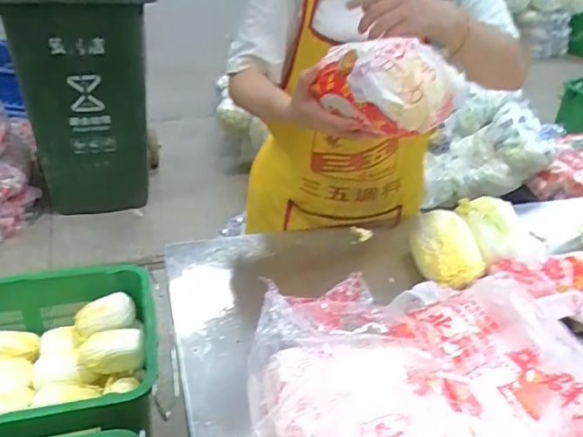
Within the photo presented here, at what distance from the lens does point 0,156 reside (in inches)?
101.08

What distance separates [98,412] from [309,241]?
640 mm

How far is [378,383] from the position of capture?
0.61m

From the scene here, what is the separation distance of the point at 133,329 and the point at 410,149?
96.0 centimetres

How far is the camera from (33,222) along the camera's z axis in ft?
8.62

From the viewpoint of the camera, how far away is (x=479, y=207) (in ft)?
3.16

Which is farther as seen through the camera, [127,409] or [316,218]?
[127,409]

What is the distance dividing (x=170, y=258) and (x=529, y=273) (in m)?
0.60

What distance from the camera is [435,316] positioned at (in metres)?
0.64

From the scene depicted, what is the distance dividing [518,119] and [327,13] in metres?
2.05

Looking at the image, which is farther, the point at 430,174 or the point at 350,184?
the point at 430,174

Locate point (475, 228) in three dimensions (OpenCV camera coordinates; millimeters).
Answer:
(322, 18, 923)

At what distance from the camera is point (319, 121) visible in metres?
0.73

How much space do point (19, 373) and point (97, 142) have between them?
4.682 feet

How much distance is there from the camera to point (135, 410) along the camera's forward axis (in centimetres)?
121.7

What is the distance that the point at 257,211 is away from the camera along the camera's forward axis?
45.16 inches

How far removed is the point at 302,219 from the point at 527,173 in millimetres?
1920

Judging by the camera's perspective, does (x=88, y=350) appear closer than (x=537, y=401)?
No

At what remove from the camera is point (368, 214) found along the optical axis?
105.9 cm

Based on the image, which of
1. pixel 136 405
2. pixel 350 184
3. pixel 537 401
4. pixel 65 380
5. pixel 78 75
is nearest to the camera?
pixel 537 401

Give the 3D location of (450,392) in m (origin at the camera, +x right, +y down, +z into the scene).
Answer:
(0.176, 0.193, 0.585)

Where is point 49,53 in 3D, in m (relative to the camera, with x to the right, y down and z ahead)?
(-1.040, -0.708, 2.270)

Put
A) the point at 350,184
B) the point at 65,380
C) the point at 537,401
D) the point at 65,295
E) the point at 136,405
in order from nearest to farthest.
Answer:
1. the point at 537,401
2. the point at 350,184
3. the point at 136,405
4. the point at 65,380
5. the point at 65,295
